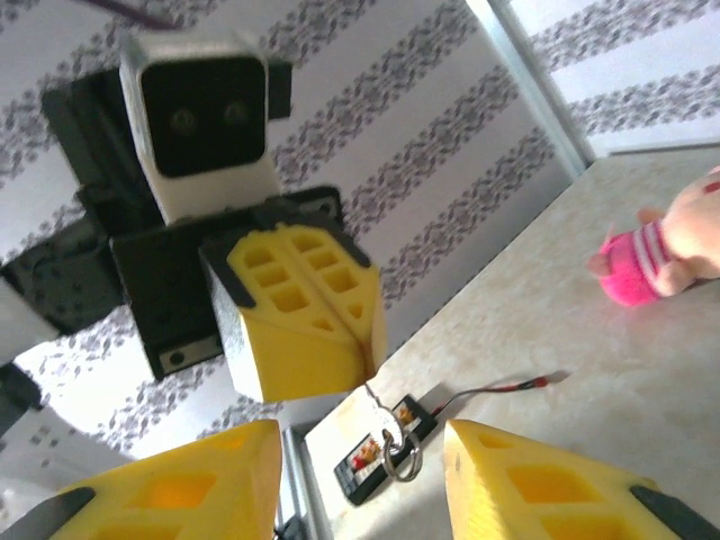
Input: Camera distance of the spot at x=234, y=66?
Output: 14.7 centimetres
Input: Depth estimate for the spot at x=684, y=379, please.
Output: 38.2 centimetres
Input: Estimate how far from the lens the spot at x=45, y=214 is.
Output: 62.9 centimetres
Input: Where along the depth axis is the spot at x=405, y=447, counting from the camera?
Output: 53.5 centimetres
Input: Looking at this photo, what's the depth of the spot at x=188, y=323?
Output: 17.9 centimetres
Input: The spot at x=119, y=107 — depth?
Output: 20.5 centimetres
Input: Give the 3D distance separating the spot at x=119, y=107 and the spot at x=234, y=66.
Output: 9.2 centimetres
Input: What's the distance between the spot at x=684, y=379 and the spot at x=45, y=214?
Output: 79.6 centimetres
